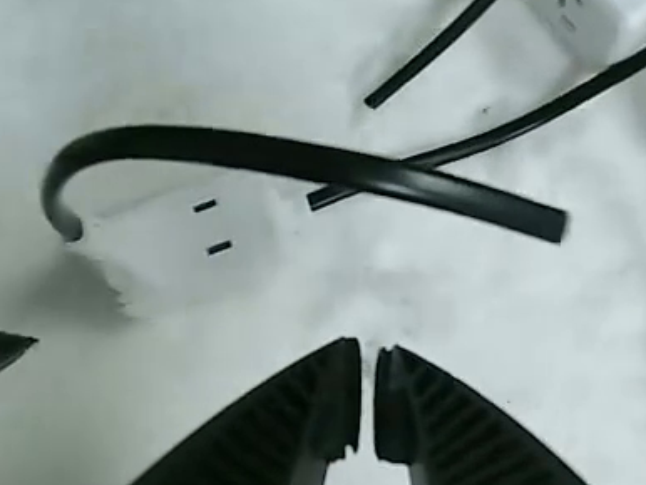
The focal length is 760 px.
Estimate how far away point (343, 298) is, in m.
0.220
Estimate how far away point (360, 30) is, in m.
0.232
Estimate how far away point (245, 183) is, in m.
0.225
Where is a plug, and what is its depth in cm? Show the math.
Pixel: (186, 245)
Edges: (100, 270), (272, 220)
Span in the image = √((272 - 100)² + (270 - 220)²) = 179 px
Real span ≈ 5.1 cm
Depth = focal length · real span / span in the image = 760 · 5.1 / 179 = 21.7 cm
